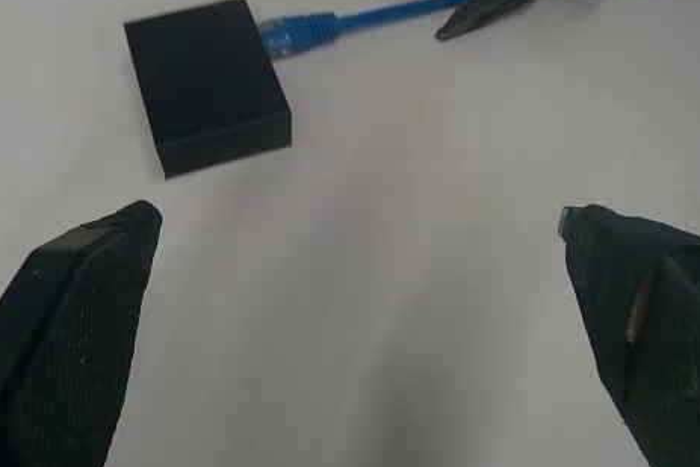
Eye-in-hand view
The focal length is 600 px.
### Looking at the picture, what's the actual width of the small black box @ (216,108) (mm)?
42mm

